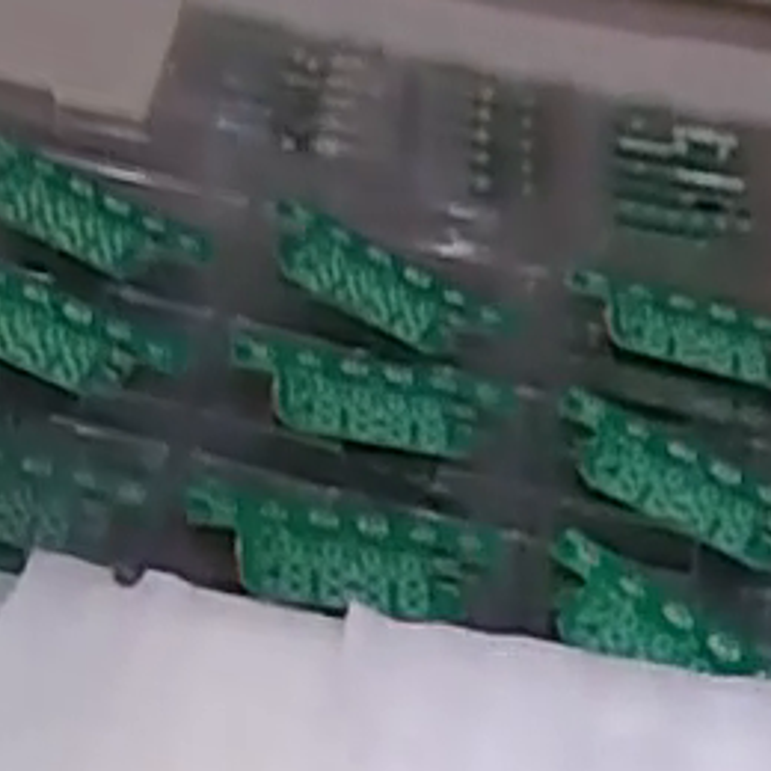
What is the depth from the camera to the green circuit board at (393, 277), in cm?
84.5
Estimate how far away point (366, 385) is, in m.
0.775
